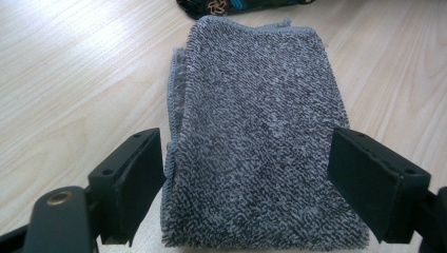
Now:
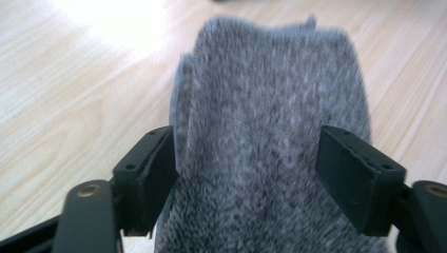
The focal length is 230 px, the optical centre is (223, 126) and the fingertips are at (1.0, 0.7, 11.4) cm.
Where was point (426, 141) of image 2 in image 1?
[394, 142]
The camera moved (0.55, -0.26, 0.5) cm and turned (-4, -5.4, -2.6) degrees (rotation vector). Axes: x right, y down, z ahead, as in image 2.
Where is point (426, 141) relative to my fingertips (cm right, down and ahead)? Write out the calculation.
In image 1: (394, 142)
Lens distortion: small
With the camera's turn undone = (394, 142) rotated by (4, 5.4, 2.6) degrees = (429, 135)
Disparity in y = 135 - 141 = -6 px, too small to triangulate
Estimated depth ≈ 13.6 cm
Right of the camera = (x - centre x) × depth / focal length = (426 - 223) × 13.6 / 230 = 12.0 cm
Down from the camera = (y - centre y) × depth / focal length = (141 - 126) × 13.6 / 230 = 0.9 cm
From the fingertips = (right, down, depth) - fingertips = (12.0, 0.9, 13.6) - (1.0, 0.7, 11.4) = (11.0, 0.2, 2.2) cm
If I closed now, would that point be between the fingertips? no
